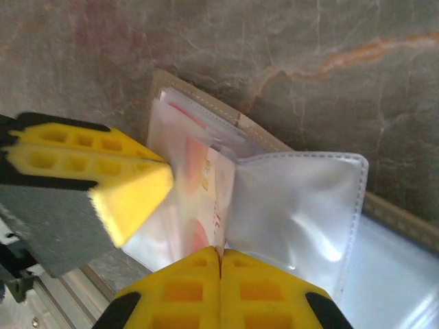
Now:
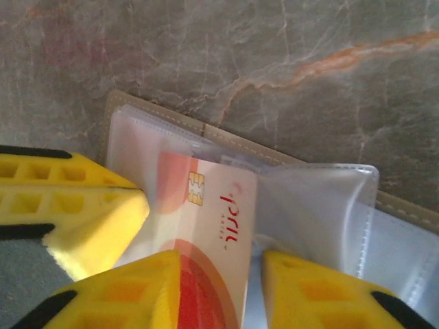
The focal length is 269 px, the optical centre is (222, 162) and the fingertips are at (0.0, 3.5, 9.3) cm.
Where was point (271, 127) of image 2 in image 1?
[298, 111]
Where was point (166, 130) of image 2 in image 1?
[197, 113]
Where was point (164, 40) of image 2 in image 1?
[203, 28]
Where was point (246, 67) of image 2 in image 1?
[279, 56]
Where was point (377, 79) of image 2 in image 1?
[400, 71]
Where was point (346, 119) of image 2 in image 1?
[369, 106]
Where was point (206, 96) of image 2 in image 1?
[239, 81]
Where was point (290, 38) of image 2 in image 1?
[322, 30]
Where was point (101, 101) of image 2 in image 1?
[138, 83]
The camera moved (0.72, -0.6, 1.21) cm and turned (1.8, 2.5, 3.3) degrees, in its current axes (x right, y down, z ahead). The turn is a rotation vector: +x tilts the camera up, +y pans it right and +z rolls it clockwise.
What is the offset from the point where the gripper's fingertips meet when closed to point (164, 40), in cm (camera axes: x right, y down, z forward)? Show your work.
Same point in image 1: (203, 28)
Lens distortion: small
Without the rotation = (203, 28) rotated by (-1.8, -2.5, -3.3) degrees = (184, 39)
Disparity in x = 184 - 164 = 20 px
Pixels from centre = 184 - 222 = -38 px
Depth = (focal length * move right - pixels from centre * move ahead) / disparity = (269 * 0.72 - (-38) * 1.21) / 20 = (193.68 - (-45.98)) / 20 = 239.66 / 20 = 12.0 cm
Right of the camera = (x - centre x) * depth / focal length = (164 - 222) * 12.0 / 269 = -2.6 cm
Down from the camera = (y - centre y) * depth / focal length = (40 - 162) * 12.0 / 269 = -5.4 cm
Offset = (right, down, depth) - fingertips = (-2.6, -5.4, 12.0) - (0.0, 3.5, 9.3) = (-2.6, -8.9, 2.7) cm
Would the fingertips close on that exact spot? no
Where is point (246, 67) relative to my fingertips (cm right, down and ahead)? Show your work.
Same point in image 1: (279, 56)
Lens distortion: small
Without the rotation = (279, 56) rotated by (-1.8, -2.5, -3.3) degrees = (260, 64)
Disparity in x = 260 - 246 = 14 px
Pixels from centre = 260 - 222 = 38 px
Depth = (focal length * move right - pixels from centre * move ahead) / disparity = (269 * 0.72 - 38 * 1.21) / 14 = (193.68 - 45.98) / 14 = 147.7 / 14 = 10.5 cm
Right of the camera = (x - centre x) * depth / focal length = (246 - 222) * 10.5 / 269 = 0.9 cm
Down from the camera = (y - centre y) * depth / focal length = (67 - 162) * 10.5 / 269 = -3.7 cm
Offset = (right, down, depth) - fingertips = (0.9, -3.7, 10.5) - (0.0, 3.5, 9.3) = (0.9, -7.2, 1.2) cm
Would the fingertips close on that exact spot? no
